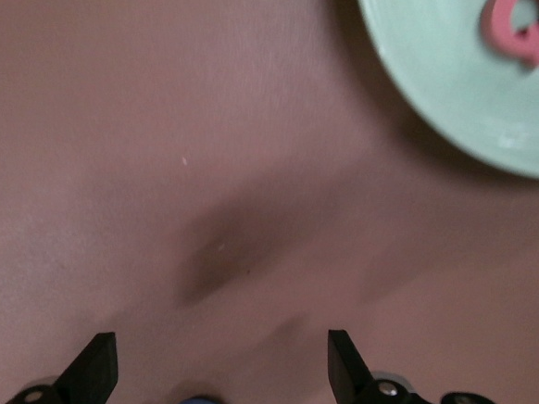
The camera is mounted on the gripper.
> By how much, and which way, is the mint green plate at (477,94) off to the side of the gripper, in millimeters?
right: 115
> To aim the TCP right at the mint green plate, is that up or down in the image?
up
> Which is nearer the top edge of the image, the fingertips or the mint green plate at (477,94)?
the mint green plate at (477,94)
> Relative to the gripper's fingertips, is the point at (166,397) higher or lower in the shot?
lower
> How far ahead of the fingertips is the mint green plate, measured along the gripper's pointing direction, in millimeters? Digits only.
7
